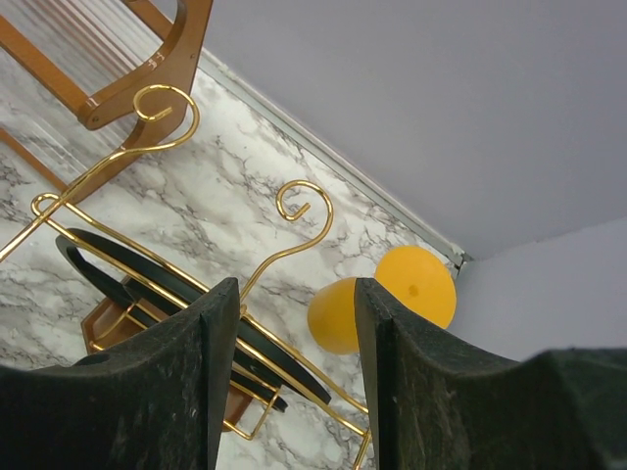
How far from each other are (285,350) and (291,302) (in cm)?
30.8

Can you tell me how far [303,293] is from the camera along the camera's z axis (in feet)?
1.851

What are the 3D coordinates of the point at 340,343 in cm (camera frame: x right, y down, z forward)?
(2.6, 11.2, 40.4)

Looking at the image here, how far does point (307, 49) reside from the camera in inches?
20.83

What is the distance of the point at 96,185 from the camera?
47.2 centimetres

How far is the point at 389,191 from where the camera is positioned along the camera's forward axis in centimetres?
68.3

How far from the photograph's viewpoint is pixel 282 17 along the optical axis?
0.506 meters

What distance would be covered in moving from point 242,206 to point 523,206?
0.421 metres

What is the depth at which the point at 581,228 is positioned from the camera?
561 millimetres

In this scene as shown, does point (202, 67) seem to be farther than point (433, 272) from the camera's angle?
Yes

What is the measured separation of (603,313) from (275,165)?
0.480 metres

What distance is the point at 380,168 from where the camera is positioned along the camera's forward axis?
0.654 meters

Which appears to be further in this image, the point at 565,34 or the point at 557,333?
the point at 557,333

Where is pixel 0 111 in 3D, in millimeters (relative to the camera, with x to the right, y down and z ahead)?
(-380, -152, 460)

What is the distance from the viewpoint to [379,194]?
676 millimetres

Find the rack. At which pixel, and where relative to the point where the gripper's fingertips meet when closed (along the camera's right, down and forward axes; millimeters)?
(118,259), offset (-112, -4, 81)

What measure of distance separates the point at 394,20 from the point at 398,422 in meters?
0.471

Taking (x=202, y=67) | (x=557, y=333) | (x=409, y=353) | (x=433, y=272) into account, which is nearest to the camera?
(x=409, y=353)
